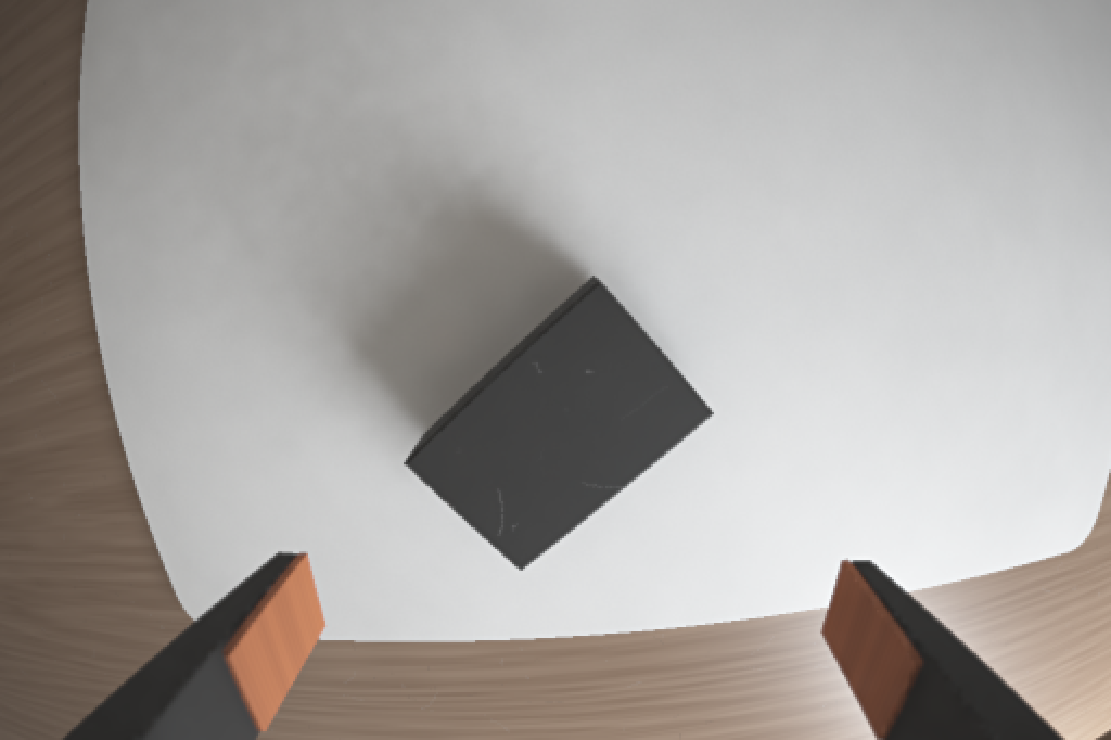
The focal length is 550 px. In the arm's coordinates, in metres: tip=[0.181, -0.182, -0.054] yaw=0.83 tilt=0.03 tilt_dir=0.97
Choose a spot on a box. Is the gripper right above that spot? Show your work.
Box: pixel (558, 426)
Going straight down, the gripper lands at: (569, 499)
Offset right in the picture ≈ -0.003 m
Offset up in the picture ≈ 0.019 m
Picture right, in the arm's axes = (cos(yaw), sin(yaw)) = (cos(0.83), sin(0.83)) = (0.675, 0.738)
Picture up, in the arm's axes = (-sin(yaw), cos(yaw)) = (-0.738, 0.675)
Move = offset right × picture right + offset up × picture up = -0.003 × (0.675, 0.738) + 0.019 × (-0.738, 0.675) = (-0.016, 0.011) m
Target = tip + move = (0.181, -0.182) + (-0.016, 0.011) = (0.165, -0.171) m
Length of the move = √((-0.016)² + 0.011²) = 0.019 m
Lined up (within 0.02 m)? 0.019 < 0.02, so yes
